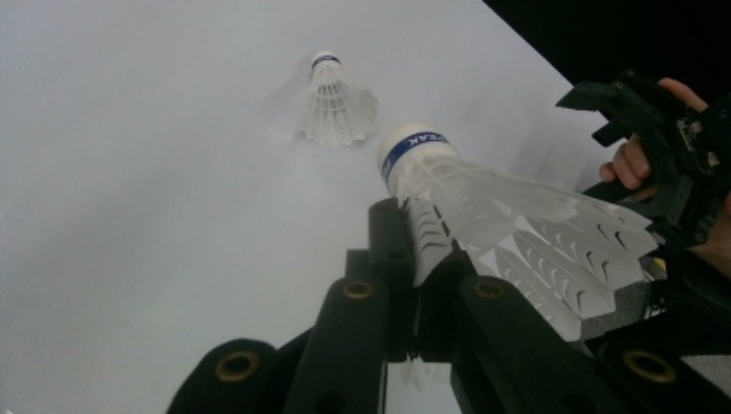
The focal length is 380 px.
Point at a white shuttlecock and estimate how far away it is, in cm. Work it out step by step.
Pixel: (342, 104)
Edges: (332, 144), (348, 73)
Apparent size = sqrt((348 - 332)^2 + (144 - 73)^2) = 73 px
Real size: about 5.8 cm
Distance = focal length * real size / apparent size = 380 * 5.8 / 73 = 30.2 cm
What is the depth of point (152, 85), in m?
0.270
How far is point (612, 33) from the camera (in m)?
0.547
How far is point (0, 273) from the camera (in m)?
0.204
